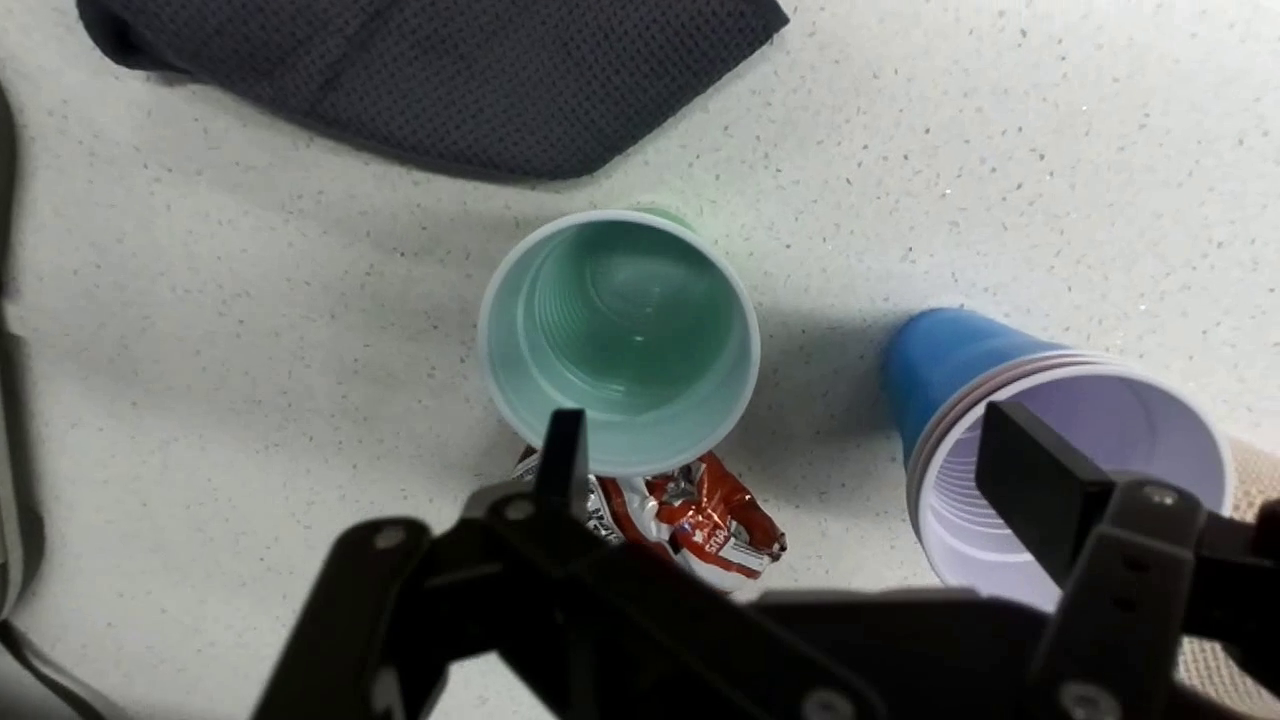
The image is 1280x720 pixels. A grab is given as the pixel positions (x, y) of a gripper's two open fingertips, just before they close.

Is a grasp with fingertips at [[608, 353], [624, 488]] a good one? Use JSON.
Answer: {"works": true}

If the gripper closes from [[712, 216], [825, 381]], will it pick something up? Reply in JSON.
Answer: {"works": false, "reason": "slips"}

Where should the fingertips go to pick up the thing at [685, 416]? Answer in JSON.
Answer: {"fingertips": [[590, 449], [786, 317]]}

